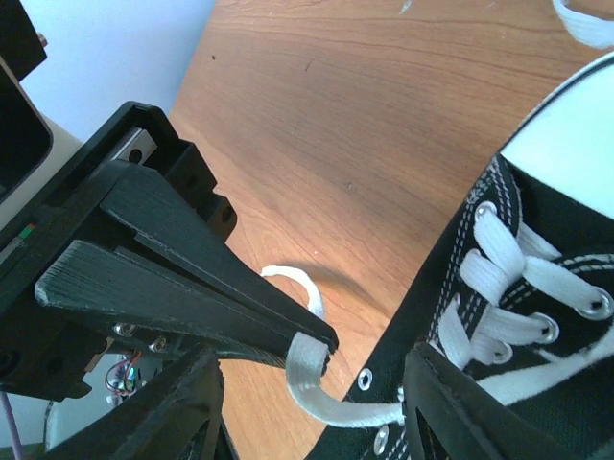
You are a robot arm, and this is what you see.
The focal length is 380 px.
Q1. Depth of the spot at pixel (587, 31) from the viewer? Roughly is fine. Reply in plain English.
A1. The spot at pixel (587, 31) appears at a camera distance of 0.15 m.

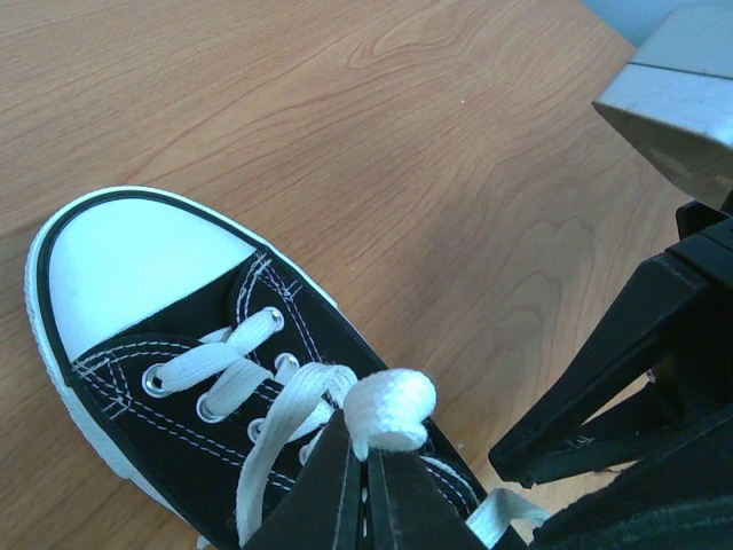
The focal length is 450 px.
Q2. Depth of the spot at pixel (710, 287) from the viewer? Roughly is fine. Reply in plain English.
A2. The spot at pixel (710, 287) appears at a camera distance of 0.11 m.

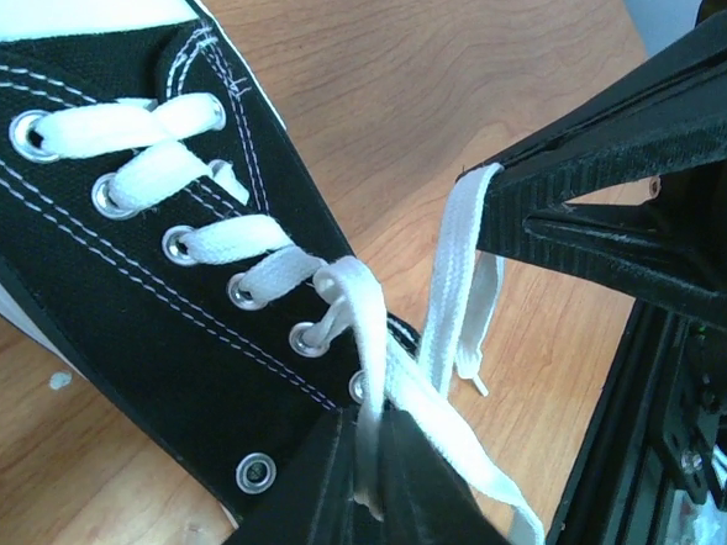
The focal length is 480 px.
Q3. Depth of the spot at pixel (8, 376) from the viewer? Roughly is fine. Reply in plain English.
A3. The spot at pixel (8, 376) appears at a camera distance of 0.11 m.

